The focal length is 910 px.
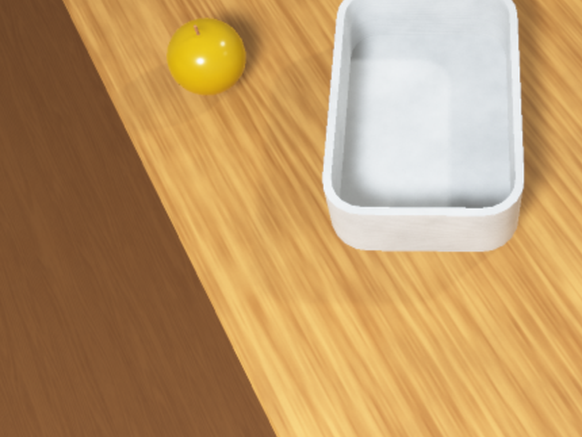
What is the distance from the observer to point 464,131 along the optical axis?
714 millimetres

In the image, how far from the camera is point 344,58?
0.72 m

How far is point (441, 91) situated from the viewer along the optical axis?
73.5 cm

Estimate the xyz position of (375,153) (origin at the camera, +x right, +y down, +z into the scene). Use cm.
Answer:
(6.7, -5.1, 71.7)

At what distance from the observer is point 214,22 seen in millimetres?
736

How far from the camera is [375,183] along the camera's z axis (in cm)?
70.5

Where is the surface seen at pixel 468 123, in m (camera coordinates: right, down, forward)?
(0.142, -0.075, 0.717)

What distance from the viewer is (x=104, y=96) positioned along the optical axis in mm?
1727

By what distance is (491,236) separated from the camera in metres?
0.65

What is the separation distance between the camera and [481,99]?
72.6 cm

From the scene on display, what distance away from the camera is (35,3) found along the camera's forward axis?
1.86 metres
